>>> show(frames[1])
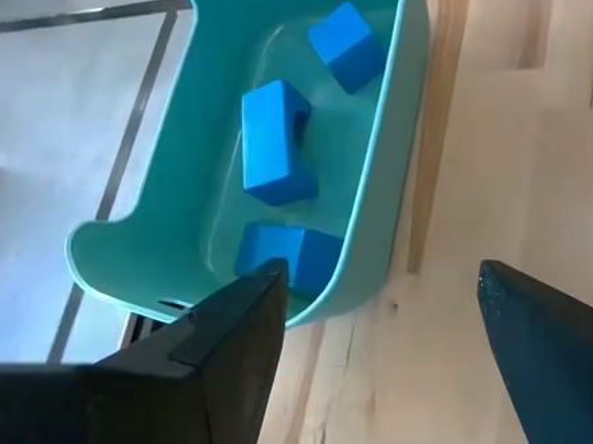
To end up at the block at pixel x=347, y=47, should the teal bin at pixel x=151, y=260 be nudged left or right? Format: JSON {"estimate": "right"}
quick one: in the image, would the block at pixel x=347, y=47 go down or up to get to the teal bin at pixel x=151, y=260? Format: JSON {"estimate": "down"}
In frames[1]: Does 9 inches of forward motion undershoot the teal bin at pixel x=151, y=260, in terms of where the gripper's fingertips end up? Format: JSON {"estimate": false}
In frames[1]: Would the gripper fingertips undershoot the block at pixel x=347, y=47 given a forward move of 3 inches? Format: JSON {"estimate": true}
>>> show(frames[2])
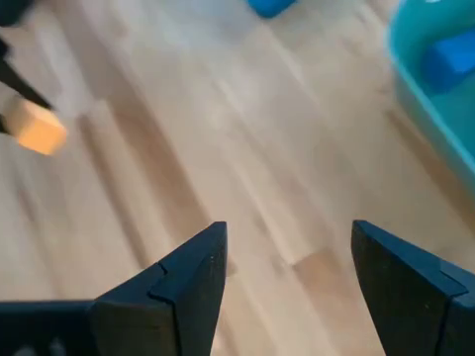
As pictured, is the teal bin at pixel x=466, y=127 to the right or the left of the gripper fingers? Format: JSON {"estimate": "right"}
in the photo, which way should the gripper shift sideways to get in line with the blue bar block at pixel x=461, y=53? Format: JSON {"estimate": "right"}
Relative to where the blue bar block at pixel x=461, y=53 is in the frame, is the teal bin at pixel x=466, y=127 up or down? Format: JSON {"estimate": "down"}
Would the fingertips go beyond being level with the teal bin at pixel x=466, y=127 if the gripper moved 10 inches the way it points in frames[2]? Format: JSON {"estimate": true}
